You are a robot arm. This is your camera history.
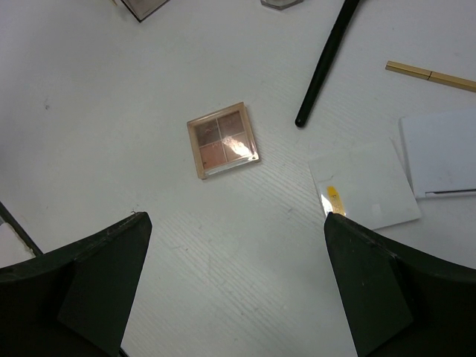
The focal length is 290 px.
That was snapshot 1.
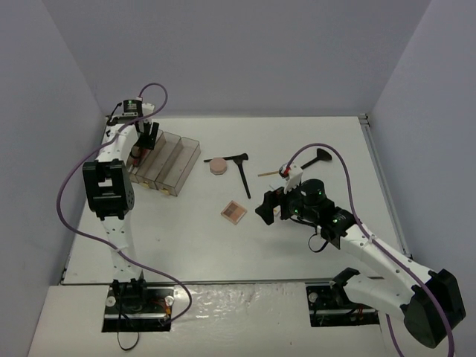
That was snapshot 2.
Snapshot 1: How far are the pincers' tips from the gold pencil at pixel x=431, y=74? The distance separating the gold pencil at pixel x=431, y=74 from the fingertips is 25.0 cm.
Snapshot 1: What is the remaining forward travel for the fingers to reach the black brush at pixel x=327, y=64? Along the gripper's pointing direction, the black brush at pixel x=327, y=64 lies ahead of the fingertips by 19.8 cm.
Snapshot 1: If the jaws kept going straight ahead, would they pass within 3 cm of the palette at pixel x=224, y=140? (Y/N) N
